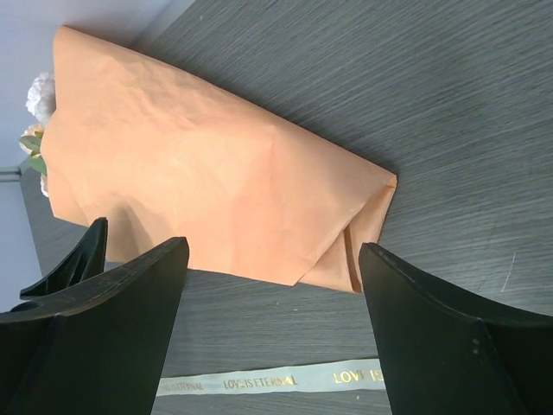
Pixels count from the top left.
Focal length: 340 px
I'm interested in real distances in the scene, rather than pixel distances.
- distance from the point at column 62, row 367 to the point at column 50, row 396: 0.7 cm
- sensor-to-point at column 62, row 367 distance: 6.5 cm
- spatial distance the point at column 336, row 370 to the point at column 108, row 168: 30.9 cm
- Euclidean the point at column 501, row 268–the point at column 98, row 152: 38.5 cm
- the point at column 501, row 268 range from camera: 21.4 cm
